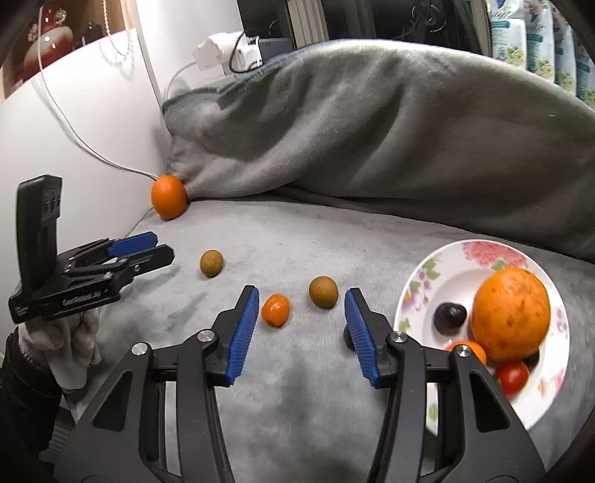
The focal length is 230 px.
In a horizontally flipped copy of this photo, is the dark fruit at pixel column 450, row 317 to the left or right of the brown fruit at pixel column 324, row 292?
left

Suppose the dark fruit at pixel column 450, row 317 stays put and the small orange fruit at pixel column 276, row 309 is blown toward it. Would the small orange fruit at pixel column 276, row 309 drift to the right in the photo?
yes

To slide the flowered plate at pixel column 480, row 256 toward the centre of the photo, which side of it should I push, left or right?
right

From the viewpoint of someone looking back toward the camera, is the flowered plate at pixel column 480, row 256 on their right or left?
left

